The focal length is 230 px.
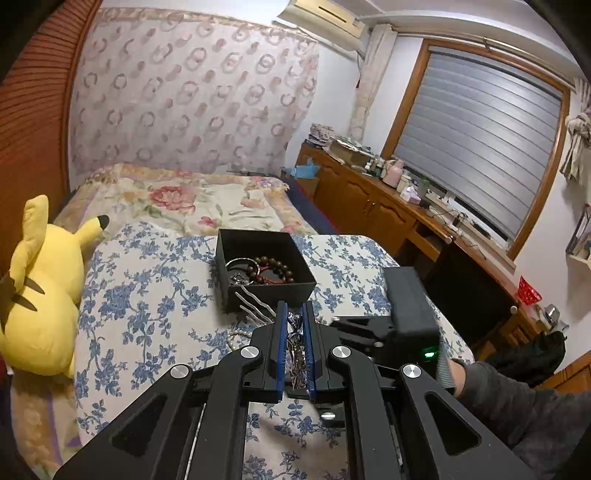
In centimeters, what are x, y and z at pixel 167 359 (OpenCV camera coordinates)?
(-15.0, 12.8, 21.5)

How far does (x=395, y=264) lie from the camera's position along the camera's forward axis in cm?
57.3

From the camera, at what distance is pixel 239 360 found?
74 millimetres

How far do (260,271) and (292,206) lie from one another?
1.02 meters

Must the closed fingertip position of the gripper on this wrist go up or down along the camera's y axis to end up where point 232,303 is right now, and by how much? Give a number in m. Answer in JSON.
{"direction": "down", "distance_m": 0.035}

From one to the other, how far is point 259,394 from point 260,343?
0.03 metres

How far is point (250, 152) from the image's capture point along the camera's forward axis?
2089 mm

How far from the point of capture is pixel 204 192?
46.42 inches

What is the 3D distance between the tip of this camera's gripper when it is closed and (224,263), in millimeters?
199

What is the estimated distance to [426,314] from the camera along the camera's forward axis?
0.12m

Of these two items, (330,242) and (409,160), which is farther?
(409,160)

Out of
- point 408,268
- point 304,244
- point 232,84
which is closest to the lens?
point 408,268

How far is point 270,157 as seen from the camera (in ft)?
7.25

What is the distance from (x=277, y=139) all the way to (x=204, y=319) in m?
2.21

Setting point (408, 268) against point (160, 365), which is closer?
point (408, 268)

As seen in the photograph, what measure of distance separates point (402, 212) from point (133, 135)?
7.440 ft

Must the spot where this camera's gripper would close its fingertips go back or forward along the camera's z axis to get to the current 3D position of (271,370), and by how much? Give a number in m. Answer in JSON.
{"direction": "back", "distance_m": 0.057}

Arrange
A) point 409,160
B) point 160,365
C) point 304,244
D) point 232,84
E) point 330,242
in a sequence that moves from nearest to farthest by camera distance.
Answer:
point 160,365, point 304,244, point 330,242, point 232,84, point 409,160

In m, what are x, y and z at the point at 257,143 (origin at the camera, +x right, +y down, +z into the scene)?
(-0.377, -1.067, 2.057)

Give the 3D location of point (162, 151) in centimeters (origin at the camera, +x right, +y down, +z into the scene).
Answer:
(-119.6, -90.1, 165.5)

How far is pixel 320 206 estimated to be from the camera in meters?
2.12

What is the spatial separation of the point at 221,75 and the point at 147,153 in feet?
3.13

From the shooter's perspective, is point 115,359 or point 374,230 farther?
point 374,230

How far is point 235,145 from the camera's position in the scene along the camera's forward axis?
1973 mm

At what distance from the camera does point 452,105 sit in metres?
1.31

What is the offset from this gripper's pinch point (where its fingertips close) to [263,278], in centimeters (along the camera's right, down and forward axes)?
(-5.1, 0.8, 23.0)

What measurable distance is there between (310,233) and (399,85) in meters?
1.88
